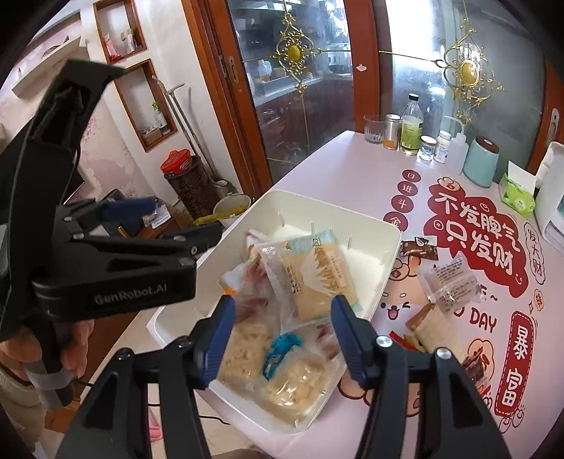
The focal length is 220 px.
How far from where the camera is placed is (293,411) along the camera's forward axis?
206mm

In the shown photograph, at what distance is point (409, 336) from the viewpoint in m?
0.250

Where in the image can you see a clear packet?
(451, 282)

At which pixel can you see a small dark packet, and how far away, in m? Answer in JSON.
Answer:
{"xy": [418, 249], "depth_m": 0.336}

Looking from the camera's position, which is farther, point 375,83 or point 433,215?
point 375,83

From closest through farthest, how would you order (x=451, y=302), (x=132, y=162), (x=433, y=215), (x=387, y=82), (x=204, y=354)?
(x=204, y=354), (x=451, y=302), (x=433, y=215), (x=387, y=82), (x=132, y=162)

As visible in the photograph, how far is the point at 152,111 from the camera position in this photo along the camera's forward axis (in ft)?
3.499

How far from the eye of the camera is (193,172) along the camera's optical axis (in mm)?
1175

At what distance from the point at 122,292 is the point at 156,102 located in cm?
158.0

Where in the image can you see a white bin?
(388, 254)

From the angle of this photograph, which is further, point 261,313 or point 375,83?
point 375,83

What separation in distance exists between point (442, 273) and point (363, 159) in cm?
41.9

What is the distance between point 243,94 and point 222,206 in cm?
77.8

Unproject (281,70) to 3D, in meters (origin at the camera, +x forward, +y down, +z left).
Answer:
(0.702, -0.731, 0.007)

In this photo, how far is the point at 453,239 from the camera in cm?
34.8

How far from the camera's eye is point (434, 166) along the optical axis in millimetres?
508

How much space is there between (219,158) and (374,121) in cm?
107.6

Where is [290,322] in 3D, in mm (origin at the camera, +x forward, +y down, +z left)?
(285, 110, -10)

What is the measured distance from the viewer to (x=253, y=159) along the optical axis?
1.243 meters

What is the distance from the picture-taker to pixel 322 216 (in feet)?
1.204
